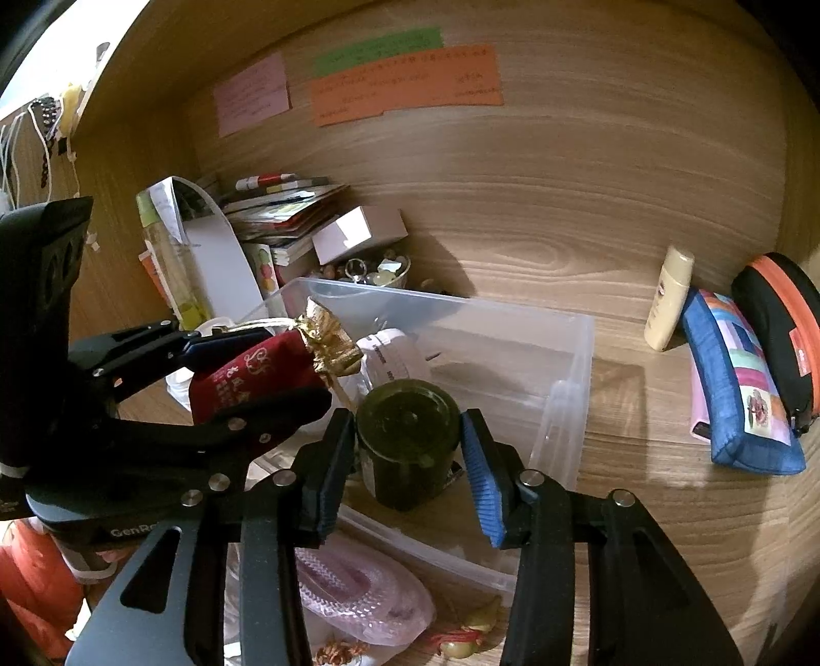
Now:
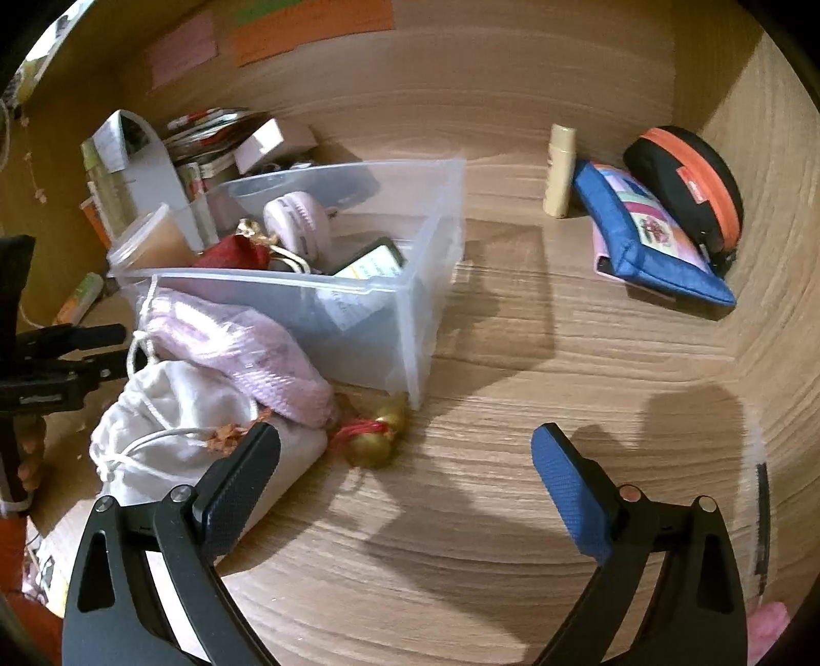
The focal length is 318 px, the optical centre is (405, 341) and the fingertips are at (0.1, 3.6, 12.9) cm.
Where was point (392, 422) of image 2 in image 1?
[484, 631]
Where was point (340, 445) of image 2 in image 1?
[432, 642]
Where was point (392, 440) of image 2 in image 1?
[481, 640]
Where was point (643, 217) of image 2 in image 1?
[750, 392]
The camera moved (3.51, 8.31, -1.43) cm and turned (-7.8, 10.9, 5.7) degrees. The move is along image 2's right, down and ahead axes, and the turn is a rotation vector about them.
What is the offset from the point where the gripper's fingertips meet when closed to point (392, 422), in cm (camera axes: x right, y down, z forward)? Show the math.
In image 1: (484, 631)
Lens distortion: too large to triangulate
Depth ≈ 13.8 cm
Right of the camera = (x − centre x) × depth / focal length = (392 − 405) × 13.8 / 318 = -0.6 cm
Down from the camera = (y − centre y) × depth / focal length = (422 − 341) × 13.8 / 318 = 3.5 cm
From the fingertips = (right, down, depth) − fingertips = (-0.6, 3.5, 13.8) − (0.1, 3.6, 12.9) = (-0.7, -0.1, 0.9) cm
Between the fingers? maybe
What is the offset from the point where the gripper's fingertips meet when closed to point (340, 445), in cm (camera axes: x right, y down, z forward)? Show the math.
In image 1: (432, 642)
Lens distortion: too large to triangulate
Depth ≈ 13.6 cm
Right of the camera ≈ -2.9 cm
Down from the camera ≈ 4.7 cm
From the fingertips = (right, down, depth) − fingertips = (-2.9, 4.7, 13.6) − (0.1, 3.6, 12.9) = (-3.0, 1.1, 0.7) cm
Between the fingers? maybe
